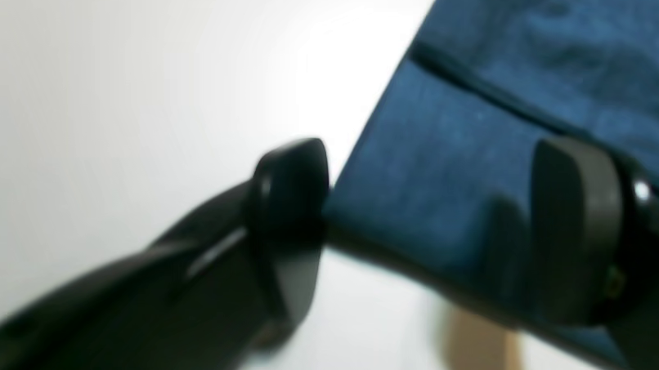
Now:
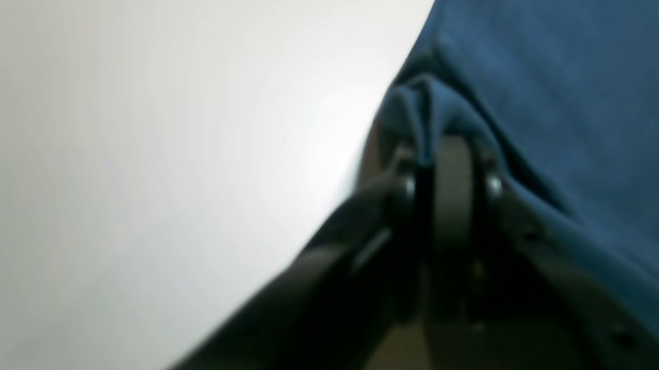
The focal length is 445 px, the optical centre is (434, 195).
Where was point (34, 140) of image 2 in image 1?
out of view
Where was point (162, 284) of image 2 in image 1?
[211, 134]
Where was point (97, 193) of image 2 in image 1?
[131, 12]
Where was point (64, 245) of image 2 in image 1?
[87, 70]
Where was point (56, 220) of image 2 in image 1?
[77, 38]
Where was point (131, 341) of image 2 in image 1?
[171, 198]
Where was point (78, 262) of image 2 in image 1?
[105, 93]
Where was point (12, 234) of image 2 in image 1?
[21, 48]
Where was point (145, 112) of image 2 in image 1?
out of view
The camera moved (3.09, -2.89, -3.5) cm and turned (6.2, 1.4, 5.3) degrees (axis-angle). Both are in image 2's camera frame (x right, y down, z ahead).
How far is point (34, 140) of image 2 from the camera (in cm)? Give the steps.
In image 1: out of view, so can't triangulate
Estimated depth ~ 16.1 cm
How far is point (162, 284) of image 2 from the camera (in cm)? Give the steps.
In image 1: (211, 134)
Lens distortion: small
Without the rotation = (211, 134) rotated by (-6.2, -1.4, -5.3) degrees = (196, 203)
Disparity in y = 203 - 284 = -81 px
Pixels from centre = 203 - 195 = 8 px
Depth = (focal length * move down - pixels from centre * move ahead) / disparity = (445 * (-2.89) - 8 * (-3.5)) / (-81) = (-1286.05 - (-28)) / (-81) = -1258.05 / (-81) = 15.5 cm
